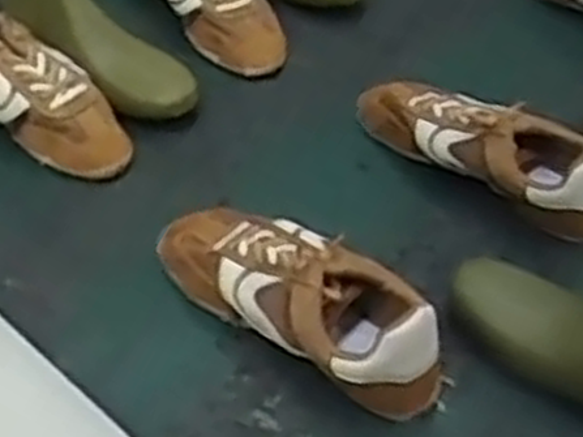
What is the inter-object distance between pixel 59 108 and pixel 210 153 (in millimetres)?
126

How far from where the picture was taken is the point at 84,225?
0.810m

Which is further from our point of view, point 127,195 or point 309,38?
point 309,38

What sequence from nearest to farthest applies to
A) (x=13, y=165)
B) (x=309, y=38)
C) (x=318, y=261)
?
(x=318, y=261)
(x=13, y=165)
(x=309, y=38)

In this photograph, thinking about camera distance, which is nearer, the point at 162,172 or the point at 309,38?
the point at 162,172

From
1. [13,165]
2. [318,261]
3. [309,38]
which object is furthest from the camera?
[309,38]

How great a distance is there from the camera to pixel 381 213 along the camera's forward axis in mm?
811

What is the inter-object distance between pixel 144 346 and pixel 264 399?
0.089 metres

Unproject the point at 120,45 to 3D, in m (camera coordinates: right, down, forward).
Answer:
(-0.149, -0.151, 0.902)

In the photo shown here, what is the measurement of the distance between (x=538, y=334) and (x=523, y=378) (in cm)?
3.2

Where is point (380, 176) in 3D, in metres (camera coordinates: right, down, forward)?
(0.072, -0.034, 0.845)

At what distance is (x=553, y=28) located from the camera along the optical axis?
106.0 cm

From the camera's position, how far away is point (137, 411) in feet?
2.237

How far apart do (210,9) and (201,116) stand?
0.424ft

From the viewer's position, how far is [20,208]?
2.705 feet

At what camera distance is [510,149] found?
80.4cm

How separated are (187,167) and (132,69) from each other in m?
0.108

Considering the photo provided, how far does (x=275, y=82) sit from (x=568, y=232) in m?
0.288

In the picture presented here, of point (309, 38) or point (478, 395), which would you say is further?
point (309, 38)

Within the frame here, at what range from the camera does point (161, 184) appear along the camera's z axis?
2.726 feet

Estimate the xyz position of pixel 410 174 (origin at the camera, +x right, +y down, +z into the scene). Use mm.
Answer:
(97, -37, 855)

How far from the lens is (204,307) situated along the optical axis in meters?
0.741

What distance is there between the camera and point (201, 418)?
26.99 inches
